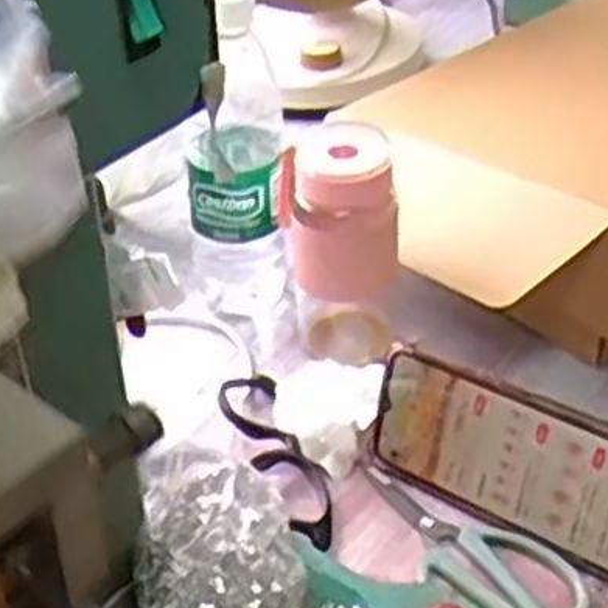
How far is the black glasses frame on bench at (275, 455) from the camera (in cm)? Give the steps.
Endpoints: (235, 378), (331, 545)
Actual size ≈ 11.4 cm
Size in the image = √((331 - 235)² + (545 - 378)²) = 193 px
Focal length ≈ 1120 px
Distance from the camera = focal length × actual size / size in the image = 1120 × 11.4 / 193 = 66.2 cm
